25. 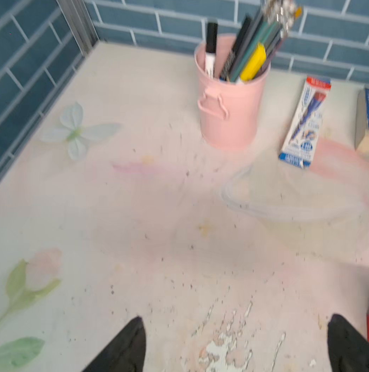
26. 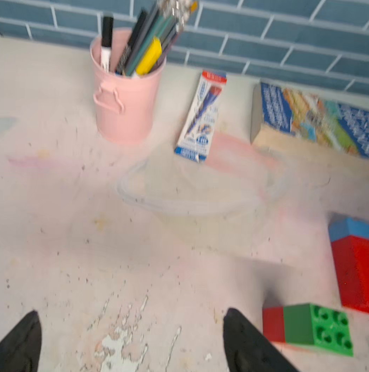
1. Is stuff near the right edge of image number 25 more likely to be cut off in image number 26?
no
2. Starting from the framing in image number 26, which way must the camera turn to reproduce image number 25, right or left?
left
